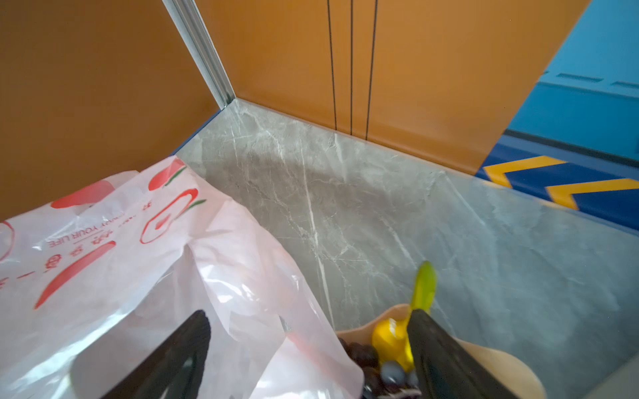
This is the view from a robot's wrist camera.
> Relative move from jaws to the yellow fruit seen at (391, 338) in centimeters? Tell me briefly.
Should be 6.9 cm to the right, 10.8 cm down and 6.3 cm forward.
